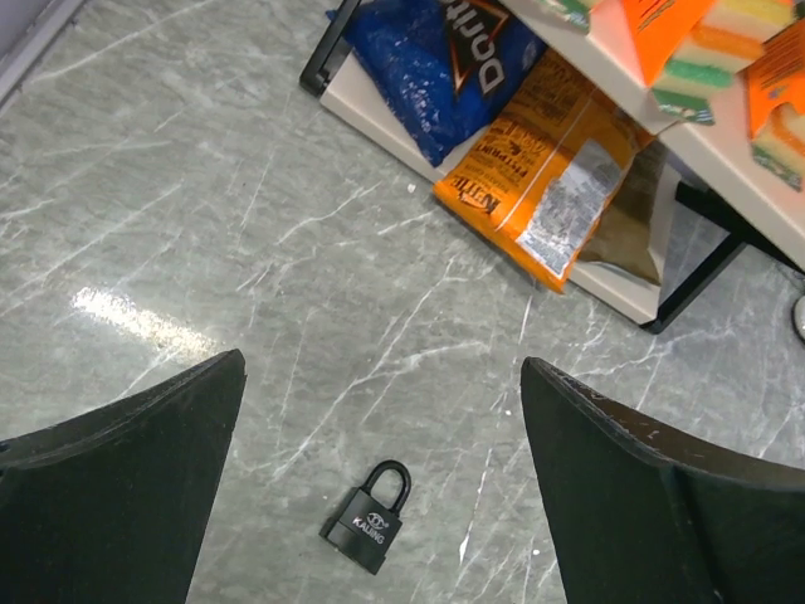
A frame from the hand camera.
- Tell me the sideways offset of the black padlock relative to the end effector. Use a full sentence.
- The side offset from the fingertips to the black padlock works out to 2cm to the left.
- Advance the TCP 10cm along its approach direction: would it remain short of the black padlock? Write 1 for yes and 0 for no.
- 0
